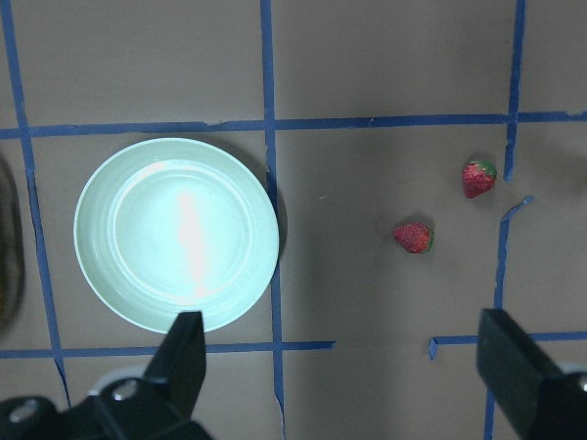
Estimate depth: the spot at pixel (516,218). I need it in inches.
That's 18.0 in.
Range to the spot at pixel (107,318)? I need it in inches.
19.0 in.
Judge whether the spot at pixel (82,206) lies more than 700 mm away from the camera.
no
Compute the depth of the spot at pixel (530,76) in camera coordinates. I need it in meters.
The camera is 0.423 m from the spot at pixel (530,76).
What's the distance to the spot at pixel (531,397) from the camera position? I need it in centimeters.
I'd say 11.1 cm.
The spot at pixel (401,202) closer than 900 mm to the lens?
yes
